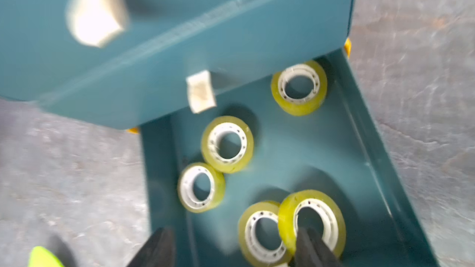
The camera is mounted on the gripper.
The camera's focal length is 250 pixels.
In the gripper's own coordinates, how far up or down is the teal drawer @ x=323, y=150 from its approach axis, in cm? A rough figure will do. Down by 5 cm
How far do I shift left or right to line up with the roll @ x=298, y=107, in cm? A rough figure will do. Right by 6 cm
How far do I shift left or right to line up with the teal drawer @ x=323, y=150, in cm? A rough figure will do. Right by 8 cm
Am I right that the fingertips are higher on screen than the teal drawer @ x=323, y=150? No
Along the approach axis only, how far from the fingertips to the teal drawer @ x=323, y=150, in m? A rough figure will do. 0.12 m
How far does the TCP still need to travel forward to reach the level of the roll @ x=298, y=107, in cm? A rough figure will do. 14 cm
